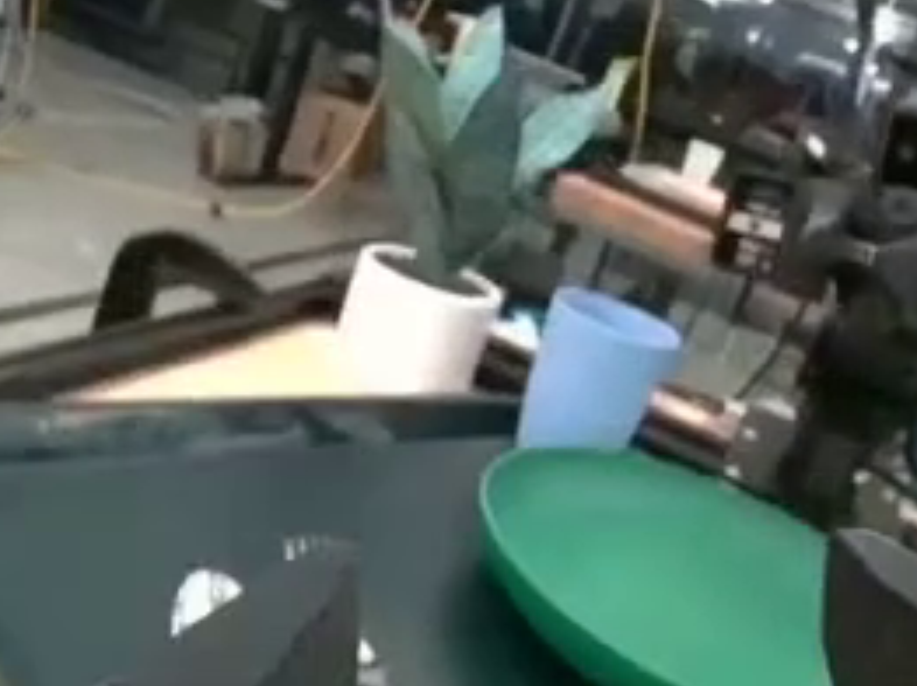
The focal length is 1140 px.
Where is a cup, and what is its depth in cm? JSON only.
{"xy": [600, 376], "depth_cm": 63.2}
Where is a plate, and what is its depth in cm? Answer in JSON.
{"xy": [701, 589], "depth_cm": 57.1}
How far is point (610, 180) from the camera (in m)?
2.189
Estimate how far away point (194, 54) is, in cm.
511.8
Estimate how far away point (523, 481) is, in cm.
56.7
